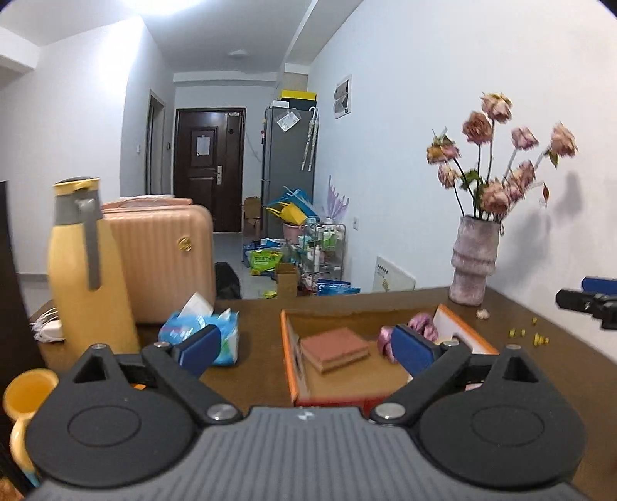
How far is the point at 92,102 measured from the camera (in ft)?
6.111

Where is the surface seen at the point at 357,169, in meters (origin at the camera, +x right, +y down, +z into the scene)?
(0.368, -0.645, 2.023)

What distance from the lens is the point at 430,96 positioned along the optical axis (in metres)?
1.116

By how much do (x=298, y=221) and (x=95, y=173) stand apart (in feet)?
6.741

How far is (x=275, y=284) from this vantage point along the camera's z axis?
276.4cm

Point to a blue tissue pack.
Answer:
(227, 337)

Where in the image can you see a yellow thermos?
[78, 269]

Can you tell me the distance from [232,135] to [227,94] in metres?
0.727

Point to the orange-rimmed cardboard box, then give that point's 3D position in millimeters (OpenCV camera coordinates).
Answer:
(290,347), at (-24, 131, 407)

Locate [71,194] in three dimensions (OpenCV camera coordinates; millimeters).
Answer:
(-330, -88, 297)

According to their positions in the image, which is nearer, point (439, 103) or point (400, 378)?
point (400, 378)

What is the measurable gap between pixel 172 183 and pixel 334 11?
3620mm

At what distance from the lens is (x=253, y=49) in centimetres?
303.2

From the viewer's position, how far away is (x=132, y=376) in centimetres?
8.0

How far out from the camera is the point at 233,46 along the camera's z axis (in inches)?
112.59

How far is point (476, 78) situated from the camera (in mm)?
813

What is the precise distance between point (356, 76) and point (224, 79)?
2944mm

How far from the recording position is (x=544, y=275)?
64.1 cm

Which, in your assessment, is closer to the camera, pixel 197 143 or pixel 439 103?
pixel 439 103

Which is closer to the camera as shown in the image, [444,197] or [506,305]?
[506,305]

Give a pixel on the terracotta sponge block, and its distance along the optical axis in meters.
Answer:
(334, 348), 0.465 meters
